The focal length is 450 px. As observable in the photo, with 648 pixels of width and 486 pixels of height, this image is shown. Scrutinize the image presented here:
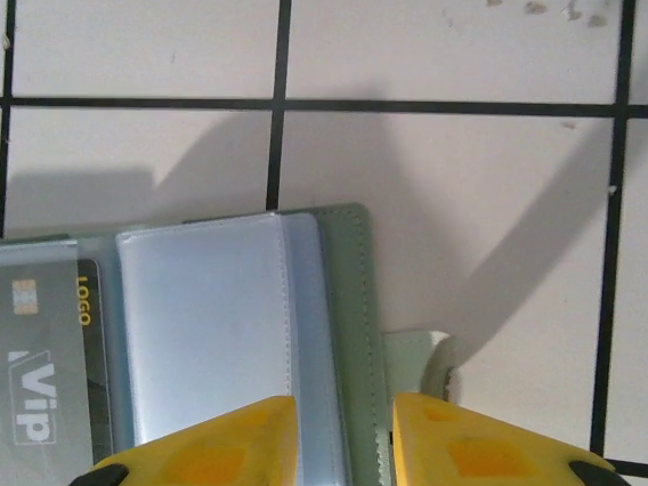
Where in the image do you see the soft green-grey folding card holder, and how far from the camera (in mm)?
(203, 316), 135 mm

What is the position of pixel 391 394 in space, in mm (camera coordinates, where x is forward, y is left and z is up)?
(133, -20, -45)

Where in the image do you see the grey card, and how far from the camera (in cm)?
[26, 372], 14.7 cm

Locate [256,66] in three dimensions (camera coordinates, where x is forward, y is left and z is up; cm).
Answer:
(14.4, 2.2, 5.6)

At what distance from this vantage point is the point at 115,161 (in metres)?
0.15

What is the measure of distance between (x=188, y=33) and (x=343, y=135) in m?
0.06

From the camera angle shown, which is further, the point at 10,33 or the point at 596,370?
the point at 10,33

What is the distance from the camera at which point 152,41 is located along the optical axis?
0.15m

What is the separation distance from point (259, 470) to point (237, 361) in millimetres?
72

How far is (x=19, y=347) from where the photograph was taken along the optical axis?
14.7 centimetres

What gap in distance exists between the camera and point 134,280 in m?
0.14

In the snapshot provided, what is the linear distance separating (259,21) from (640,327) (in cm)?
14.6

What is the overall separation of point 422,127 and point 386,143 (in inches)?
0.46

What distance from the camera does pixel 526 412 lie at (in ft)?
0.42

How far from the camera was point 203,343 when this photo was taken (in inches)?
5.29

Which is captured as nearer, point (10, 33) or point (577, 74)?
point (577, 74)

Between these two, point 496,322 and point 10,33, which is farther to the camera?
point 10,33

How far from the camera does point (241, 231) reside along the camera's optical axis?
133 millimetres

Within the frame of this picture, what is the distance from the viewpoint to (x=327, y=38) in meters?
0.14
